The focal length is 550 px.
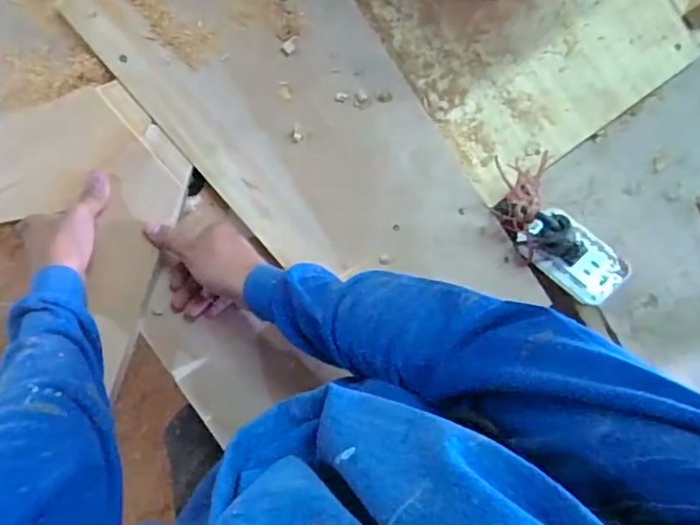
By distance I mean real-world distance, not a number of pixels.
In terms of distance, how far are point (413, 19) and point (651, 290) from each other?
0.424 metres

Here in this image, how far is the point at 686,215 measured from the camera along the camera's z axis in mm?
681

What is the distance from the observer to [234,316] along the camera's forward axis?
605mm

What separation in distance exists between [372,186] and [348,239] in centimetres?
6.5

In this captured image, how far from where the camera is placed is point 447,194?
621 mm

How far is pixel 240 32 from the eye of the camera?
60.1 centimetres

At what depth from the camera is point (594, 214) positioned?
66.9 centimetres

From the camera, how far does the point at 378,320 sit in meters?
0.443

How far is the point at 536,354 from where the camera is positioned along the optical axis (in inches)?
13.41

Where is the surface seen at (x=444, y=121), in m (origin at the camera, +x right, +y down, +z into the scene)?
(0.107, -0.161, 0.637)

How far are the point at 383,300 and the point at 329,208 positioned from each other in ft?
0.634

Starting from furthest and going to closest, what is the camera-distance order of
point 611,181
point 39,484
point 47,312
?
point 611,181, point 47,312, point 39,484

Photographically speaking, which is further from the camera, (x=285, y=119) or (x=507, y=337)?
(x=285, y=119)

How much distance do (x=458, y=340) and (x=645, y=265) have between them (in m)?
0.398

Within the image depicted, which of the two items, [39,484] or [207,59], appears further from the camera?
[207,59]

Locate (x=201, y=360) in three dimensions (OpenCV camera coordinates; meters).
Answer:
(-0.168, 0.111, 0.604)

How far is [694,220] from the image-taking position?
0.681m

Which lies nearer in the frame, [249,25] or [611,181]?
[249,25]

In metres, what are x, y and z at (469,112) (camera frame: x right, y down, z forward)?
(0.135, -0.171, 0.637)

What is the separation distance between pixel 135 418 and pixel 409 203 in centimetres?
101.6

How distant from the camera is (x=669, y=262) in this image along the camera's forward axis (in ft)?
2.235

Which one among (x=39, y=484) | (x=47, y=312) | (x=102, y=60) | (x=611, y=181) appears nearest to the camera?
(x=39, y=484)

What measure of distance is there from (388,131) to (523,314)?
31.4cm
